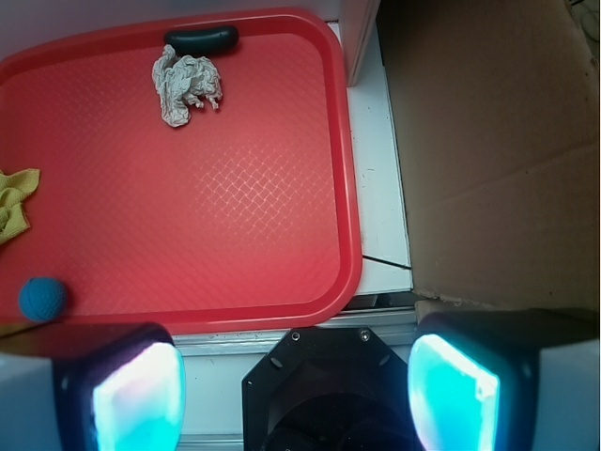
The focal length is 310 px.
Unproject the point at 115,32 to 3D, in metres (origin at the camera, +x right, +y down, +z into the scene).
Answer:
(-0.179, -0.208, 0.306)

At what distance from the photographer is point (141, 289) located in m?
0.293

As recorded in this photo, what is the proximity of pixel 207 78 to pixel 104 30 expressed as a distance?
135 millimetres

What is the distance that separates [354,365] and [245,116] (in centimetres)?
25.0

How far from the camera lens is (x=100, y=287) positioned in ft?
0.964

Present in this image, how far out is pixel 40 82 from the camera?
31.2cm

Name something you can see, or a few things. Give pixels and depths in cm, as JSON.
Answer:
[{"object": "yellow cloth", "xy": [14, 202], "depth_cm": 29.3}]

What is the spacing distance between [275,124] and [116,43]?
191 millimetres

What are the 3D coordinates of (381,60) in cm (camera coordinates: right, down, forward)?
(9.8, -17.3, 30.8)

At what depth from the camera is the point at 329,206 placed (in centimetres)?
29.8

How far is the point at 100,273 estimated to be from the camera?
295 millimetres

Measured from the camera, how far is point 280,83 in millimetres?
308

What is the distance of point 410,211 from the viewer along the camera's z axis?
282 millimetres

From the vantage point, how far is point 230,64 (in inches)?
12.19

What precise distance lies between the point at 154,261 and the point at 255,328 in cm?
11.6
